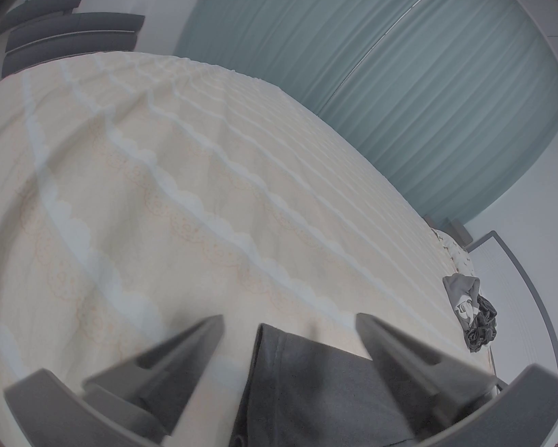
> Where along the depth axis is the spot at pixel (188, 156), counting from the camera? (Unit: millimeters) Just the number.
159
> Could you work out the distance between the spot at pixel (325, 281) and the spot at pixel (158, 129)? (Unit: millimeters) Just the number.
233
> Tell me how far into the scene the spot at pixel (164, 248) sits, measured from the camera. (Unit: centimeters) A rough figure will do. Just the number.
10
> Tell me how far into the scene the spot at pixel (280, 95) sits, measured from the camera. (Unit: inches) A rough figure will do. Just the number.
30
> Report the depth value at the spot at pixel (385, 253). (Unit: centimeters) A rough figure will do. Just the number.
28
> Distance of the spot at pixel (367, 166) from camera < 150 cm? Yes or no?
Yes.
